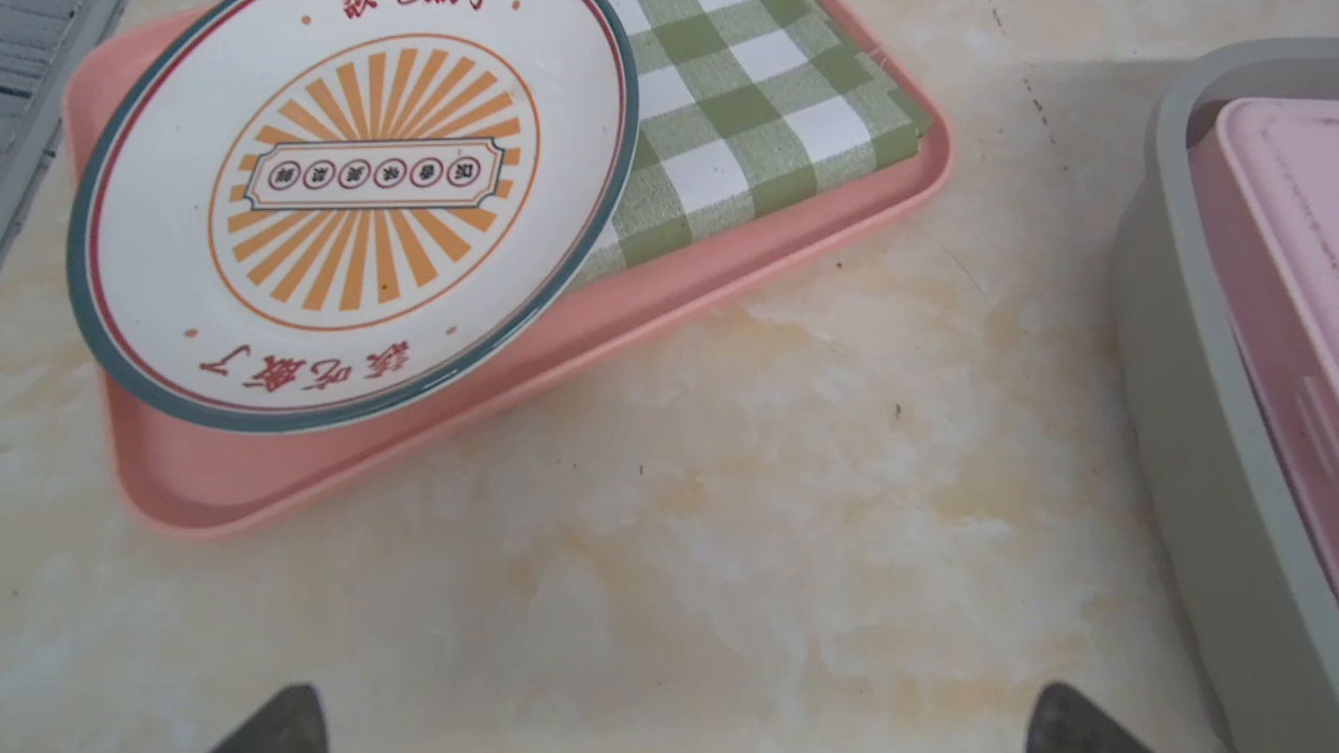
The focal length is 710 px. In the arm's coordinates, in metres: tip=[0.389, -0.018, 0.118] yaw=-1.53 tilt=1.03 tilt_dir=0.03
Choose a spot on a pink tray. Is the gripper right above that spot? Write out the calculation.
Pink tray: pixel (205, 484)
Where the gripper would land: (643, 732)
Error right in the picture ≈ -0.134 m
Error up in the picture ≈ 0.061 m
Picture right, in the arm's axes = (cos(yaw), sin(yaw)) = (cos(-1.53), sin(-1.53)) = (0.041, -0.999)
Picture up, in the arm's axes = (-sin(yaw), cos(yaw)) = (0.999, 0.041)
Move = error right × picture right + error up × picture up = -0.134 × (0.041, -0.999) + 0.061 × (0.999, 0.041) = (0.055, 0.136) m
New position = tip + move = (0.389, -0.018) + (0.055, 0.136) = (0.444, 0.118) m
Distance to move = √(0.055² + 0.136²) = 0.147 m
Lined up (within 0.02 m)? 0.147 ≥ 0.02, so no
